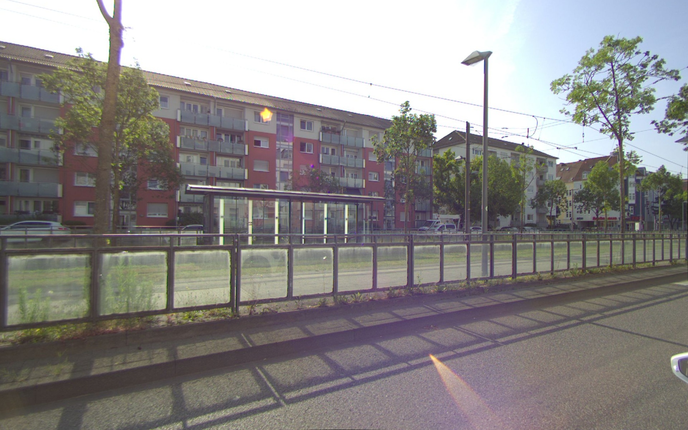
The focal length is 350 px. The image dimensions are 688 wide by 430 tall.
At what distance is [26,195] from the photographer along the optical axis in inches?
1206

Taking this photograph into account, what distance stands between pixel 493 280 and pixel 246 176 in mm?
36040

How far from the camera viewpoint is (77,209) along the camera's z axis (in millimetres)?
32153

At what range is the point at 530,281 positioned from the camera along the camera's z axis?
24.1 ft

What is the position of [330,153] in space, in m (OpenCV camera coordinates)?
(-2.00, -7.81, 44.96)

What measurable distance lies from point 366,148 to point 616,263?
131 ft

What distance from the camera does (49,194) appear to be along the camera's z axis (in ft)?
102

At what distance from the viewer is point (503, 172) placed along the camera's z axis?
44170 millimetres

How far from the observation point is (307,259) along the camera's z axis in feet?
42.1

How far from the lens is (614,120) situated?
11.4m

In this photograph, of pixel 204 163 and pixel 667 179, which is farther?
pixel 667 179

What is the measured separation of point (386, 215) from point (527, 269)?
42491mm

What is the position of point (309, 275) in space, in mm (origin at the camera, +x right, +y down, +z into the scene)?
(-759, 1131, 7130)

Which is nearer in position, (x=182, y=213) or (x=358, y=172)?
(x=182, y=213)

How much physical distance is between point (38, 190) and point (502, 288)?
3748 centimetres

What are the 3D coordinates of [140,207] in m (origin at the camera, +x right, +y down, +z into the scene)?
(-19.97, -0.93, 34.21)

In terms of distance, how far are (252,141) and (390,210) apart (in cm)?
2105

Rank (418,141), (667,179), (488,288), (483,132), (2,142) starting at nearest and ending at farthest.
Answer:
1. (488,288)
2. (483,132)
3. (418,141)
4. (2,142)
5. (667,179)

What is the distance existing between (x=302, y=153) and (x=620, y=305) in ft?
129

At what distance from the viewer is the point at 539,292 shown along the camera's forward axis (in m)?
6.53

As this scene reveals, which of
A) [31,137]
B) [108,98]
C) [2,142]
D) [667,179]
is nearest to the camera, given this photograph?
[108,98]

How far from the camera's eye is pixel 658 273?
9.42 metres

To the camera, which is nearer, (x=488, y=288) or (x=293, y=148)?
(x=488, y=288)
